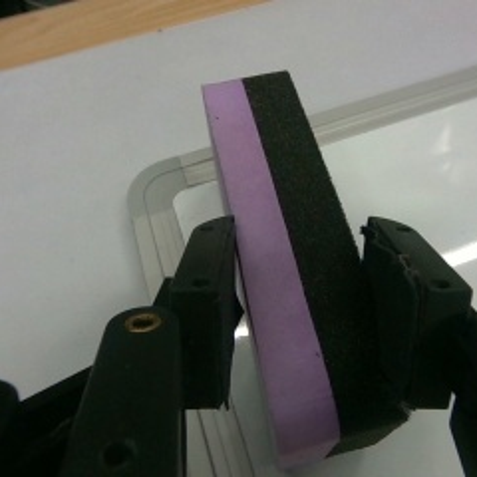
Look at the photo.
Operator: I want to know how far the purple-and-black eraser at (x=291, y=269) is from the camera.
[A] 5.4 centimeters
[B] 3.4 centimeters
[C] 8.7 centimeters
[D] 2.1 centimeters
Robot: [C]
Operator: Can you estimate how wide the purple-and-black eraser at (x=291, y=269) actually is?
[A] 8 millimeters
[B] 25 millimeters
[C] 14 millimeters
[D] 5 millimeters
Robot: [B]
